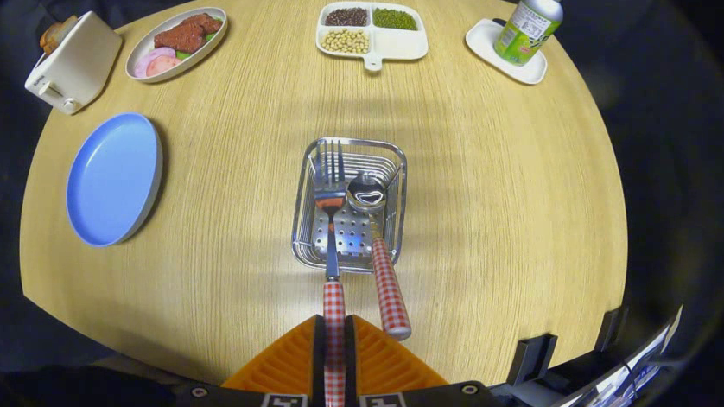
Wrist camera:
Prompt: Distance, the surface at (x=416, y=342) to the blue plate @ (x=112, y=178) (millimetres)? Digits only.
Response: 464

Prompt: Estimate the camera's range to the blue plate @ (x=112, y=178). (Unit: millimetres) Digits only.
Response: 282

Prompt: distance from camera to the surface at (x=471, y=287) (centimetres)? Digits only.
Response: 29.0

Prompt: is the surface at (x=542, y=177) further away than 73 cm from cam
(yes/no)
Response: no

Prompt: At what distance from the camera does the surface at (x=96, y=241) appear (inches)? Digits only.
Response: 9.7

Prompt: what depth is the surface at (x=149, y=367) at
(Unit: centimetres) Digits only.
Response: 23.5

